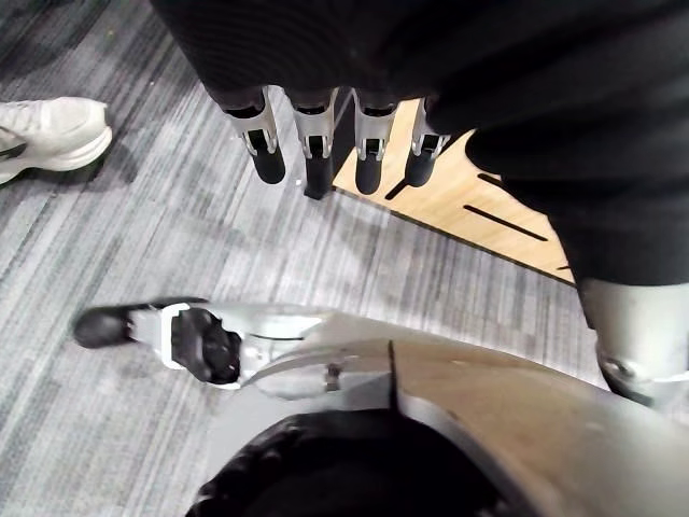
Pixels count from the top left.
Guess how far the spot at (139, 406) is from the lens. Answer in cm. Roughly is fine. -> Roughly 54 cm.
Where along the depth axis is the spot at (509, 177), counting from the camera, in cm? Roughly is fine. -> Roughly 9 cm.
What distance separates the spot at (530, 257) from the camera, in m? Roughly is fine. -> Roughly 0.82 m.
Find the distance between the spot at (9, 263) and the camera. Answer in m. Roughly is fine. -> Roughly 0.51 m.
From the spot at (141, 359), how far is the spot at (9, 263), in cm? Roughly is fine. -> Roughly 25 cm.
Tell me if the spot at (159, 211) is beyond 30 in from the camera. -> No.
